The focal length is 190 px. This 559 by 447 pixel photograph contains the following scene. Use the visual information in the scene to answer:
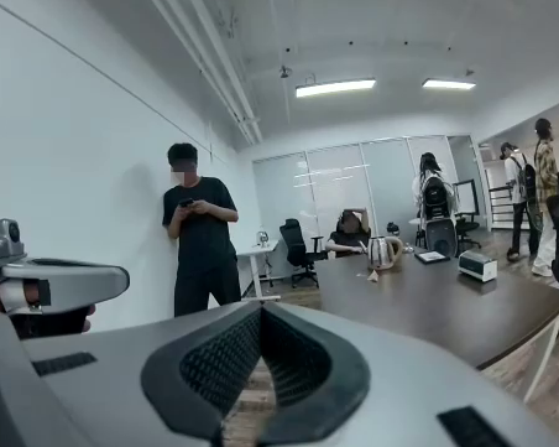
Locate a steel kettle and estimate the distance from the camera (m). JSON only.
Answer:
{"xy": [380, 251], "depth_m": 1.011}

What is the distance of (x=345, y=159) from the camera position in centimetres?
351.6

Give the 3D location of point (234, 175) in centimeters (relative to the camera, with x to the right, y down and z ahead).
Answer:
(-80.7, -86.5, 321.6)

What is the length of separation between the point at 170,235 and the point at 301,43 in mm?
3340

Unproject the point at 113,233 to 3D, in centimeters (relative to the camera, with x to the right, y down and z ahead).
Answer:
(-94.9, 6.9, 84.5)

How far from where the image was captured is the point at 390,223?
4.359 ft

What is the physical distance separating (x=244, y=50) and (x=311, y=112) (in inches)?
71.64

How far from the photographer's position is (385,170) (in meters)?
3.446

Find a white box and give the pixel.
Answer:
(475,265)

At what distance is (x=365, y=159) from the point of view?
11.413 feet

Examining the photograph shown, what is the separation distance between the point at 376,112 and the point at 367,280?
13.163ft

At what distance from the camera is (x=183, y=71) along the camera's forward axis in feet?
5.644

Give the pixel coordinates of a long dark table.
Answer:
(454, 307)

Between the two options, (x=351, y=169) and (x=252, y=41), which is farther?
(x=351, y=169)

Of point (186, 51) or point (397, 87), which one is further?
point (397, 87)

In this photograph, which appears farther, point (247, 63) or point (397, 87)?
point (397, 87)

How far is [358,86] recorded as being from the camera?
7.503 feet

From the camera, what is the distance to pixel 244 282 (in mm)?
2868

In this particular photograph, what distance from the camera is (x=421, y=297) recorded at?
60.7 centimetres

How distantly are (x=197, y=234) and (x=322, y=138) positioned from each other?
3.295 m
